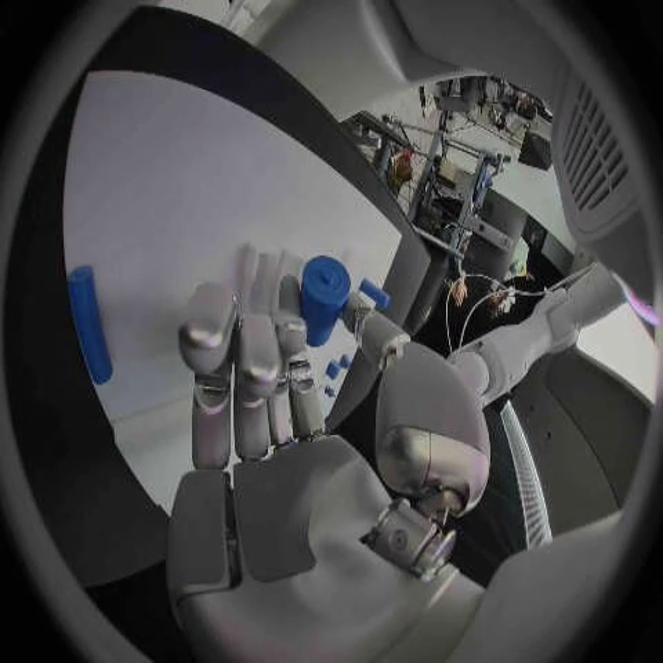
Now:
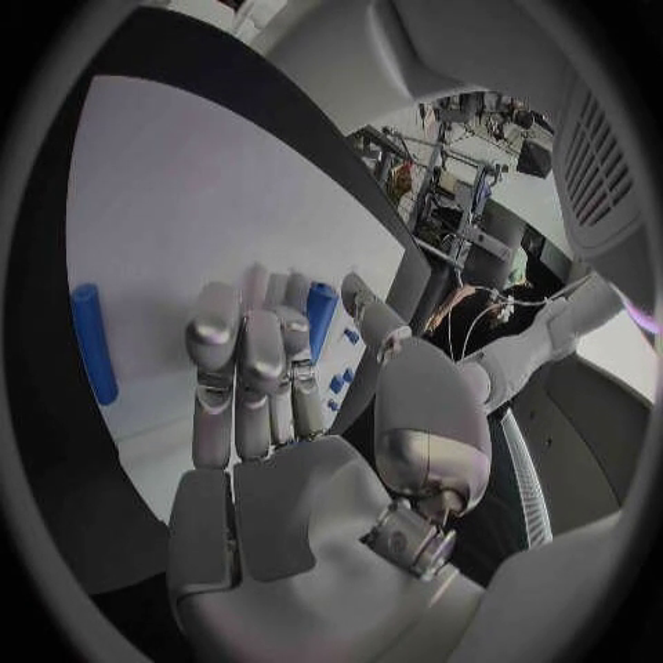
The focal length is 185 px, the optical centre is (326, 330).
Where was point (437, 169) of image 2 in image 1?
[437, 157]
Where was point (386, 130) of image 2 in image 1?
[385, 118]
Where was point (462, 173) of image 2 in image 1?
[463, 162]
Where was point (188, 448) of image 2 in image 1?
[187, 438]
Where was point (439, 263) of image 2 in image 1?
[439, 251]
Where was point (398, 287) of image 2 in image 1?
[397, 276]
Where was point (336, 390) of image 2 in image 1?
[332, 376]
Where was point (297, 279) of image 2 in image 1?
[292, 265]
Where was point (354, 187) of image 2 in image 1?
[349, 173]
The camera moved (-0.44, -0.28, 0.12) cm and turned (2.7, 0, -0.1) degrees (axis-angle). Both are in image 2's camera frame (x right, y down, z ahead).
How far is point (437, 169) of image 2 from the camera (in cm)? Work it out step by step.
Match in image 1: (437, 157)
Lens distortion: too large to triangulate
Estimated depth: about 94.8 cm
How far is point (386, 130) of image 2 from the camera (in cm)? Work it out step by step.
Match in image 1: (385, 118)
Lens distortion: too large to triangulate
Estimated depth: about 91.1 cm
